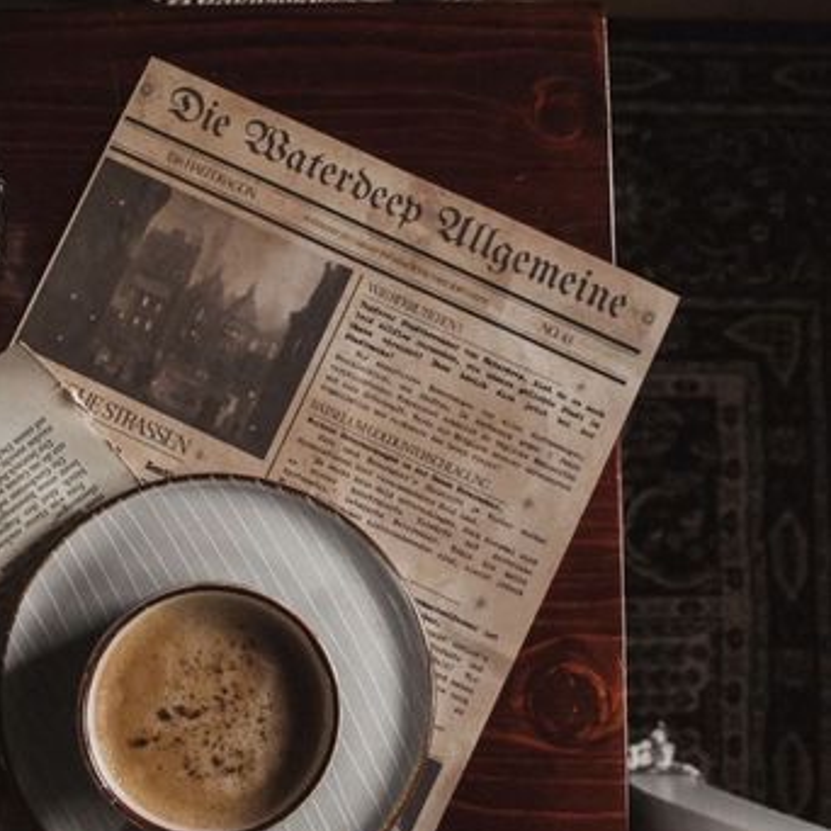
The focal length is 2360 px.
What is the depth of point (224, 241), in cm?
84.7
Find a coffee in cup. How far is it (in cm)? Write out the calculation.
Pixel: (207, 713)
Opposite edges: (100, 788), (314, 640)
Span in the image = √((314 − 100)² + (788 − 640)²) = 260 px
Real span ≈ 8.9 cm
Depth = focal length × real span / span in the image = 2360 × 8.9 / 260 = 80.8 cm
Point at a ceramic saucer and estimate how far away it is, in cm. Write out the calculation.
Pixel: (246, 560)
Opposite edges: (42, 564), (406, 793)
Span in the image = √((406 − 42)² + (793 − 564)²) = 430 px
Real span ≈ 15.1 cm
Depth = focal length × real span / span in the image = 2360 × 15.1 / 430 = 82.9 cm
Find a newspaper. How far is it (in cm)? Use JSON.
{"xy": [346, 411], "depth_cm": 84.6}
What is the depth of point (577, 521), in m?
0.84
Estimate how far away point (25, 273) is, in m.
0.84
